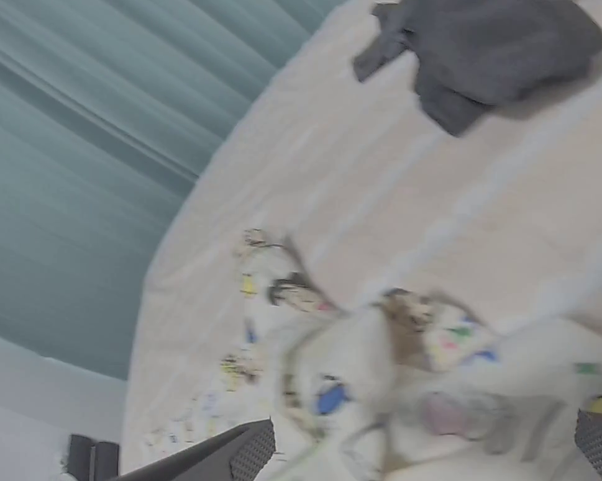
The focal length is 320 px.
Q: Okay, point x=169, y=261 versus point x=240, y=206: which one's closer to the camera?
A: point x=240, y=206
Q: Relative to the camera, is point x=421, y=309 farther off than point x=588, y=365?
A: Yes.
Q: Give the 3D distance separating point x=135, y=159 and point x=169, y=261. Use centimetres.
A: 71.4
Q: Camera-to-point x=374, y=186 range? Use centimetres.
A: 25.4
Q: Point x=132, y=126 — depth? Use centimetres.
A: 133.1
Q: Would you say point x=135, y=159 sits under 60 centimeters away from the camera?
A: No.
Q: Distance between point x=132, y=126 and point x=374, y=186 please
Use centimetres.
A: 139.7
